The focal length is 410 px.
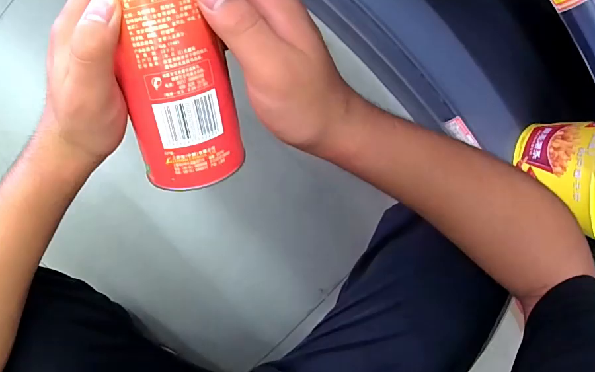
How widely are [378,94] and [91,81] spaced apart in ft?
1.965

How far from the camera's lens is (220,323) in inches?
27.72

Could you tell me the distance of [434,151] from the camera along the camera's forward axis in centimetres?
25.4

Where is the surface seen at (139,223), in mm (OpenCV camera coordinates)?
(-266, 63, 647)

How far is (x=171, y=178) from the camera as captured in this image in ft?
0.773

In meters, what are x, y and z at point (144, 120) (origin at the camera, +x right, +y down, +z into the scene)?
(-0.085, -0.038, 0.216)

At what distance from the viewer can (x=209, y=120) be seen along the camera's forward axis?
0.733 ft

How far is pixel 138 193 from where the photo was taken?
642 mm

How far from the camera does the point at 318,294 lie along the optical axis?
74.0cm

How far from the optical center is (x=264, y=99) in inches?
8.19

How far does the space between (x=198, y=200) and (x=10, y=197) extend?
46.9 cm

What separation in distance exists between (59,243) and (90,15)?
1.873 ft

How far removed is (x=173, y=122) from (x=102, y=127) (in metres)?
0.040

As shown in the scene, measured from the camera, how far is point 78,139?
0.688 feet

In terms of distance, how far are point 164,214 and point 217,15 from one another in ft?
1.709

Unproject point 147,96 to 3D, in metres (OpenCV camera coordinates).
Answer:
(-0.079, -0.050, 0.205)

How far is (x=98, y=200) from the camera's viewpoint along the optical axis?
62.4 cm

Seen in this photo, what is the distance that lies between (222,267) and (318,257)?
0.175 metres
